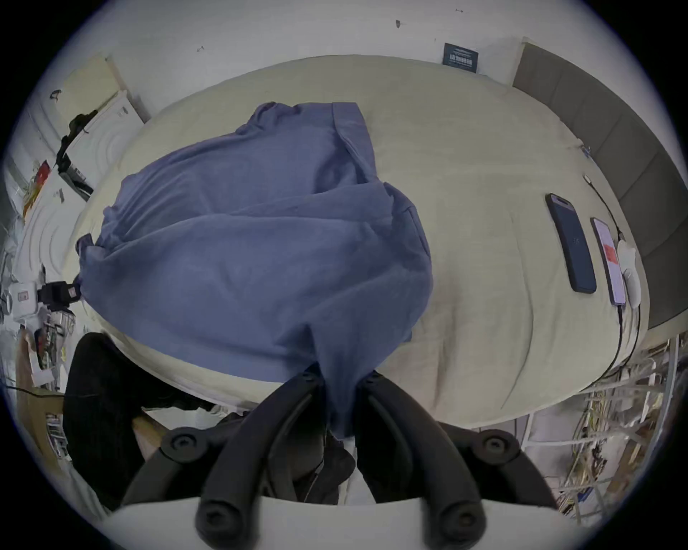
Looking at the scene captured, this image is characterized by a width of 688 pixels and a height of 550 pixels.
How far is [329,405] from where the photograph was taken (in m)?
0.087

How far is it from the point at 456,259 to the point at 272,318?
0.164 meters

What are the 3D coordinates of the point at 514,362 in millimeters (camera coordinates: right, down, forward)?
(150, 77, 127)

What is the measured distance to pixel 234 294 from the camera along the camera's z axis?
0.163 meters

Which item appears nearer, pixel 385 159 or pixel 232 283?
pixel 232 283

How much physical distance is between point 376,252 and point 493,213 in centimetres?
14.7

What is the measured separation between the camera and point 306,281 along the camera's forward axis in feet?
0.520

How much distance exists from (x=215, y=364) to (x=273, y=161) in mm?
228

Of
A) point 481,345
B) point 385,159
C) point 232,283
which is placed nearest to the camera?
point 481,345

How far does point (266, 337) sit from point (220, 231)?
11.6 centimetres

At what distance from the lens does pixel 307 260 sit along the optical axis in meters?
0.164

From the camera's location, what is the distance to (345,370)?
0.095 m

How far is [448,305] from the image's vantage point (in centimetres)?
15.0

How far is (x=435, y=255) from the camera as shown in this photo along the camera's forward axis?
0.544 feet

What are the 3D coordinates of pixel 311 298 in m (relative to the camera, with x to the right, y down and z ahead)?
(-0.025, 0.017, 0.151)

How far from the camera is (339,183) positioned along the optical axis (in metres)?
0.193

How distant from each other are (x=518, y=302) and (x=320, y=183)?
0.753 ft

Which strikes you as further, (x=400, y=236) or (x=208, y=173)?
(x=208, y=173)

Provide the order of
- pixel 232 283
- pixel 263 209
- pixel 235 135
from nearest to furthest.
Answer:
pixel 232 283, pixel 263 209, pixel 235 135

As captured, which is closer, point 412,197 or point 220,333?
point 220,333

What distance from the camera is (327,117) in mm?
225

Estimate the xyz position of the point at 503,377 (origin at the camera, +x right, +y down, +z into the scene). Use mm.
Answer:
(136, 87, 124)
